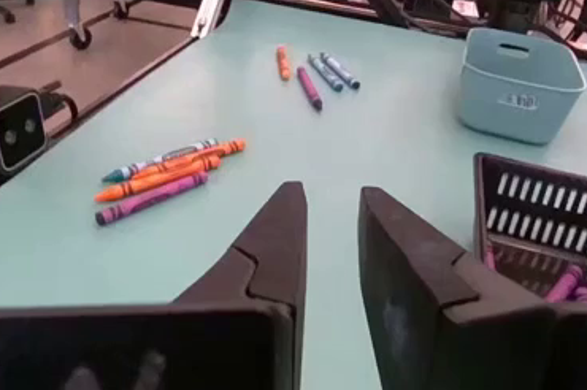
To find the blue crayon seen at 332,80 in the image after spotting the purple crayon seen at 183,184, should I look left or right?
right
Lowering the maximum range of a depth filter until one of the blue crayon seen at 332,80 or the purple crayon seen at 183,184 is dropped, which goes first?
the blue crayon
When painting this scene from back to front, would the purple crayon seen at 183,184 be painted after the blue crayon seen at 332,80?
yes
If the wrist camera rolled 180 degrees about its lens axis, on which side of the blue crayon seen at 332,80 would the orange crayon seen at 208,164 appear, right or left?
right
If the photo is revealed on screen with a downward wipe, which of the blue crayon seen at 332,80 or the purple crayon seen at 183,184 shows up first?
the blue crayon
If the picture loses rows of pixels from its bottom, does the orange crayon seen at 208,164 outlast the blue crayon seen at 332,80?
no
